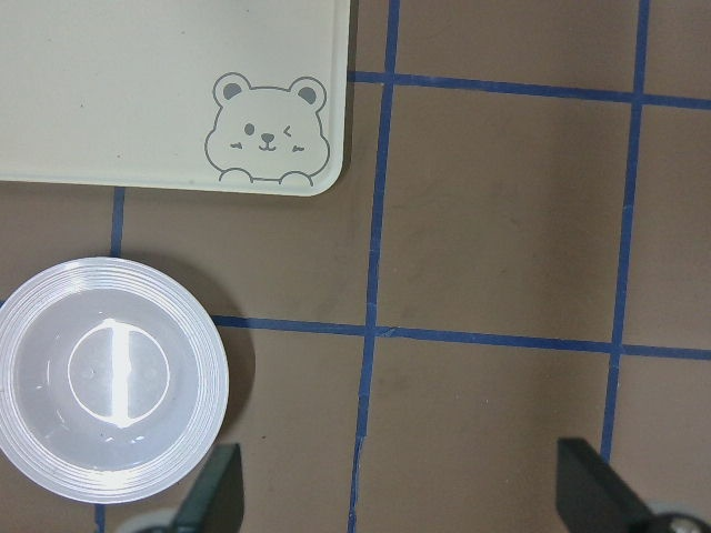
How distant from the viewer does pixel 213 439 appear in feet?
1.552

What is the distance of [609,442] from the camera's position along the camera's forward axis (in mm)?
502

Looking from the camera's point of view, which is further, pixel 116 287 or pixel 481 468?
pixel 481 468

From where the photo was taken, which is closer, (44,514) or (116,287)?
(116,287)

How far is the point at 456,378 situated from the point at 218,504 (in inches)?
15.72

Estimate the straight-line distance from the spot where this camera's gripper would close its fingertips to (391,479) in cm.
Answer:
37.2

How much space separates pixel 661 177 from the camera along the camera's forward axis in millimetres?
493

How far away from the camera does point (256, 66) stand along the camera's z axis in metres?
0.480

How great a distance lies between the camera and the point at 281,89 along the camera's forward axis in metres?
0.481

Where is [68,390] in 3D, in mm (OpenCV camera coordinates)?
(-278, 121, 484)

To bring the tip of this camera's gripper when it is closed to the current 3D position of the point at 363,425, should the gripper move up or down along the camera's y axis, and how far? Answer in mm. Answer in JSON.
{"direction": "down", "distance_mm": 98}

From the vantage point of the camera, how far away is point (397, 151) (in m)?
0.487

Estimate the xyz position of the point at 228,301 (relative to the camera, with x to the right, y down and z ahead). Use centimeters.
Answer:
(-12.8, 3.7, 49.0)

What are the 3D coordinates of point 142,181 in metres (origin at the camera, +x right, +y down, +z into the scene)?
(-0.206, -0.077, 0.483)

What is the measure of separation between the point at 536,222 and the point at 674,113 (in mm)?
169

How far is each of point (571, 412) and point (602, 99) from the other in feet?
0.996

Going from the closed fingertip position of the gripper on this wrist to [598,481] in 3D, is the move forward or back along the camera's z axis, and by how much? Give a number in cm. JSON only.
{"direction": "back", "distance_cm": 3.8}

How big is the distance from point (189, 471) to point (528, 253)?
1.241 ft

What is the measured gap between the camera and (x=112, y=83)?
47.9 cm

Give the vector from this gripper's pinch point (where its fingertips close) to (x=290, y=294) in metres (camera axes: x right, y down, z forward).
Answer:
(-0.079, -0.030, 0.332)

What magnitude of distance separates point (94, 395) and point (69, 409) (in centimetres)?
2.6

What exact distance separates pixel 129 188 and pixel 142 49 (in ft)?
0.426

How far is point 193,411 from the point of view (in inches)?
18.64

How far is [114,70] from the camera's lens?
478mm
